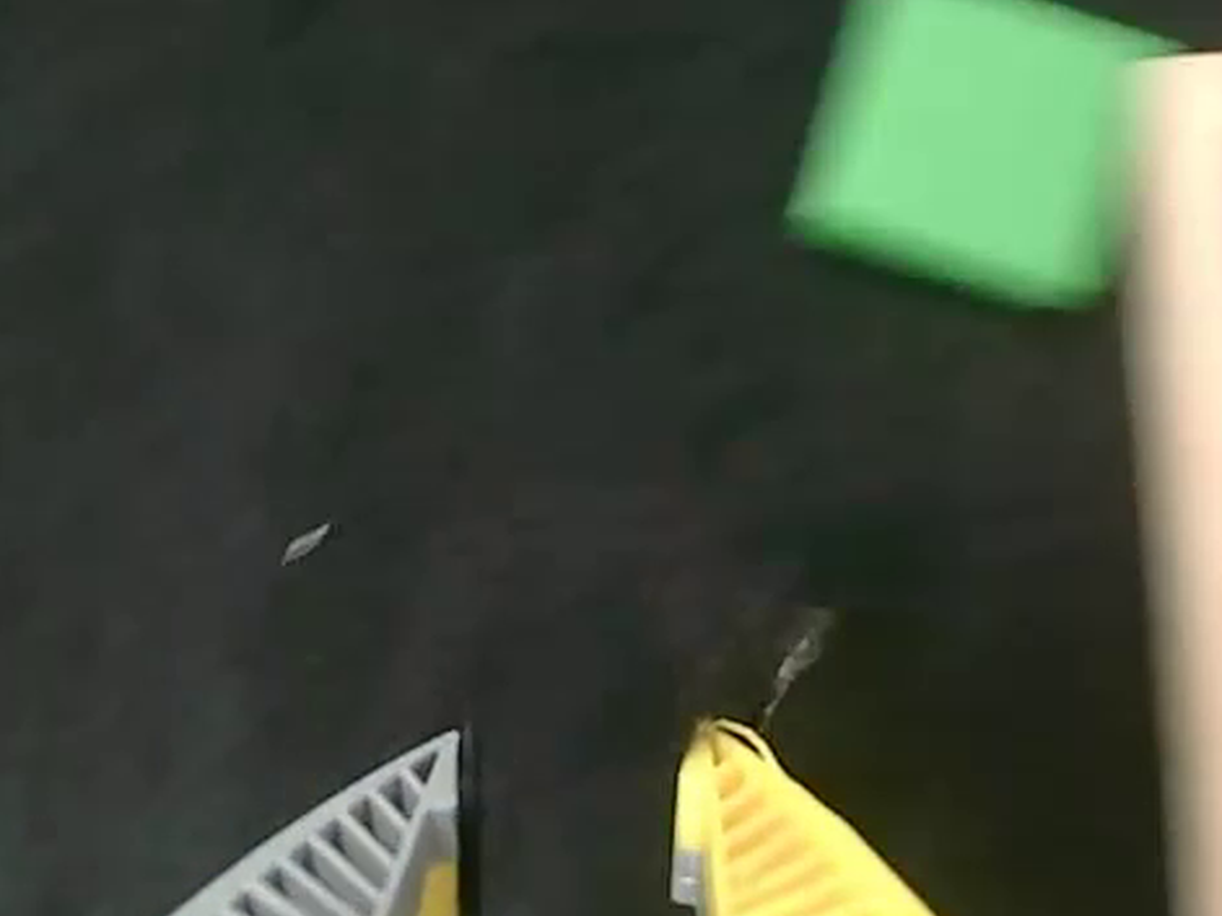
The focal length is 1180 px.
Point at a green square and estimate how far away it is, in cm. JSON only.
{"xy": [958, 141], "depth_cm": 15.1}
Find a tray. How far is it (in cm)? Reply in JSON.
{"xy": [1202, 504], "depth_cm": 15.0}
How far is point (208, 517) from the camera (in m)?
0.164
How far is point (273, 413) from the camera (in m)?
0.164
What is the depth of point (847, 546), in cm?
15.7
